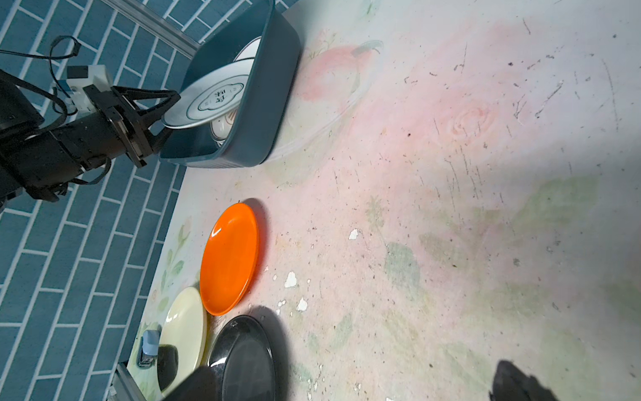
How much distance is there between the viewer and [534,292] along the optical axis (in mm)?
165

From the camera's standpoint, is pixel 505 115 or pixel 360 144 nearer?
pixel 505 115

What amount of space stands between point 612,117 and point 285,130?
1.212 ft

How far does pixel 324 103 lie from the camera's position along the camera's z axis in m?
0.391

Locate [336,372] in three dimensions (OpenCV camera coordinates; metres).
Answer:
(0.016, 0.148, 0.254)

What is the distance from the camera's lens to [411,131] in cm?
27.2

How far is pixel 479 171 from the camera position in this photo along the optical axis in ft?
0.698

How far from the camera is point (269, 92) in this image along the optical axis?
0.422 meters

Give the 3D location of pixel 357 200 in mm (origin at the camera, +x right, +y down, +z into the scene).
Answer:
(40, 1, 297)

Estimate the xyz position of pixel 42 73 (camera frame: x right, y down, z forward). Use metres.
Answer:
(-0.533, -0.228, 0.624)

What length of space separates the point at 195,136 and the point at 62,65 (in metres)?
0.272

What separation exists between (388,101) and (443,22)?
0.289 feet

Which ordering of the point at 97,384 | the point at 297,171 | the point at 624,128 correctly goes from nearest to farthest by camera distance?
the point at 624,128, the point at 297,171, the point at 97,384

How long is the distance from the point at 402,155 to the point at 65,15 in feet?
2.511

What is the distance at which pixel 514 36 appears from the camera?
225mm

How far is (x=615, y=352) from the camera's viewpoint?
0.131m

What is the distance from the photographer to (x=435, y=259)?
0.714 feet

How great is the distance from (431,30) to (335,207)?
200 millimetres

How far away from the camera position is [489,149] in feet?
0.696

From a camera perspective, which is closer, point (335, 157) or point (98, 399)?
point (335, 157)

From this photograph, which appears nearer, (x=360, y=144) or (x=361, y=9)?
(x=360, y=144)

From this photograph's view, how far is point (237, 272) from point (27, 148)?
26.4 centimetres

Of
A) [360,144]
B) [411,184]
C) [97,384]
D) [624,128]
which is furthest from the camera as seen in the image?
[97,384]
